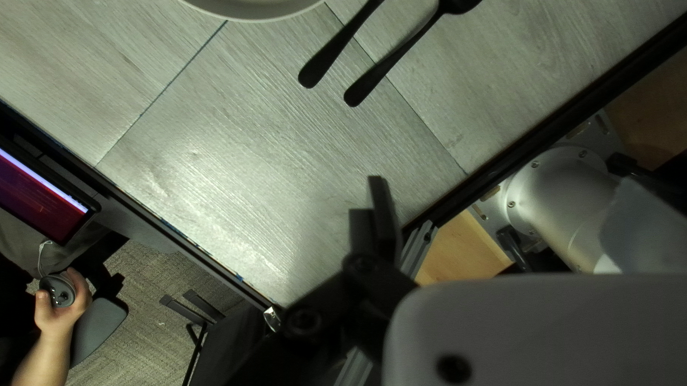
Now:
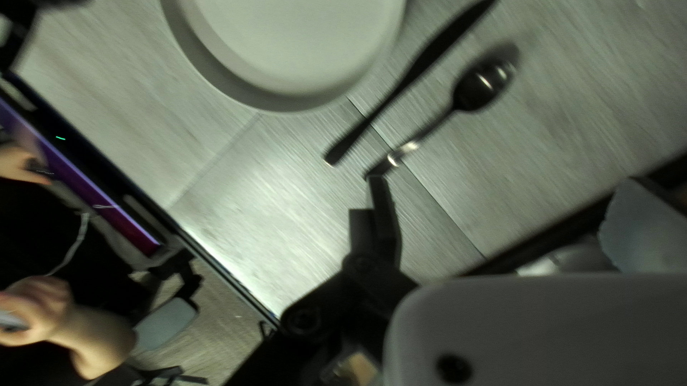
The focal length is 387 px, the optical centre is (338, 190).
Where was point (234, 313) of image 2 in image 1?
[157, 321]
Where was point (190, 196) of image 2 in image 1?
[128, 142]
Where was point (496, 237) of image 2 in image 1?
[479, 152]
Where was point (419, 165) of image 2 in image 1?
[402, 78]
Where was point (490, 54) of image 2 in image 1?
out of view
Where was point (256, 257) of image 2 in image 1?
[220, 212]
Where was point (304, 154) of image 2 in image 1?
[276, 76]
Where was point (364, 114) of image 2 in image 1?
[346, 23]
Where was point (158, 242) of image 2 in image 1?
[89, 210]
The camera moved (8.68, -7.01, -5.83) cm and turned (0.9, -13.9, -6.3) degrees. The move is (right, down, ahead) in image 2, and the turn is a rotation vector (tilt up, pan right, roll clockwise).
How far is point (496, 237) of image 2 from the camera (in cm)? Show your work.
In image 1: (479, 152)
Lens distortion: small
Corrected for the turn = (479, 152) rotated by (-0.9, 13.9, 6.3) degrees = (601, 177)
Shift in x = 601 - 496 = 105 px
Pixels from centre = 601 - 338 = 263 px
Depth = (focal length * move right - pixels from centre * move ahead) / shift = (387 * 8.68 - 263 * (-5.83)) / 105 = (3359.16 - (-1533.29)) / 105 = 4892.45 / 105 = 46.6 cm
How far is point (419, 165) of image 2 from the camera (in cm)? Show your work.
In image 1: (402, 78)
Lens distortion: small
Corrected for the turn = (402, 78) rotated by (-0.9, 13.9, 6.3) degrees = (517, 90)
Shift in x = 517 - 419 = 98 px
Pixels from centre = 517 - 338 = 179 px
Depth = (focal length * move right - pixels from centre * move ahead) / shift = (387 * 8.68 - 179 * (-5.83)) / 98 = (3359.16 - (-1043.57)) / 98 = 4402.73 / 98 = 44.9 cm
